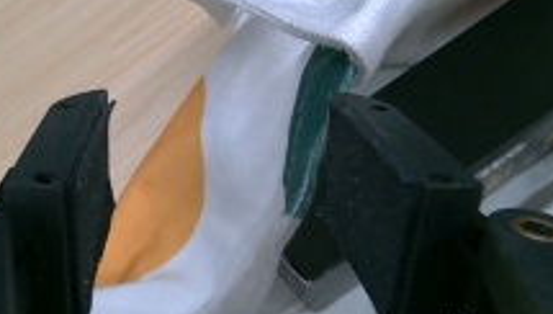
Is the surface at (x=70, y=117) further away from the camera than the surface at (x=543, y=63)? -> No.
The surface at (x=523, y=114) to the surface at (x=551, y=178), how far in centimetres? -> Around 5.3 centimetres.
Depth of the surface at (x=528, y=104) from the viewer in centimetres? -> Around 22.6 centimetres.
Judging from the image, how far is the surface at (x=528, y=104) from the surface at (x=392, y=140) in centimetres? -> Around 15.3 centimetres.
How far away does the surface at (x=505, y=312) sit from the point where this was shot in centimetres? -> Around 7.2 centimetres.
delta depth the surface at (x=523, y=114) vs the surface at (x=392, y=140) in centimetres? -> Around 13.1 centimetres.
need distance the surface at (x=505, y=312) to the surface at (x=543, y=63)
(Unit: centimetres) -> Around 18.6 centimetres.
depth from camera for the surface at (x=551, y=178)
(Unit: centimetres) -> Around 26.4 centimetres.
